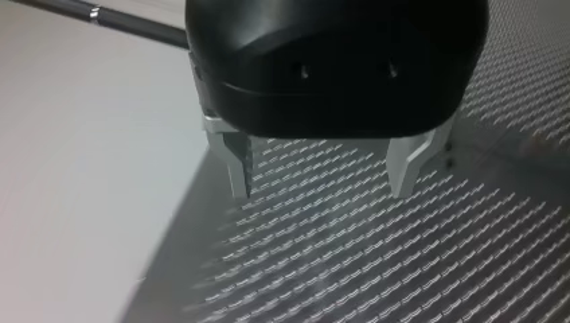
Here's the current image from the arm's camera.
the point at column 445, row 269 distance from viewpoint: 41.1 centimetres
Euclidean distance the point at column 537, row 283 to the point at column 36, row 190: 50.3 centimetres
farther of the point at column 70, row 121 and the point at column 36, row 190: the point at column 70, row 121
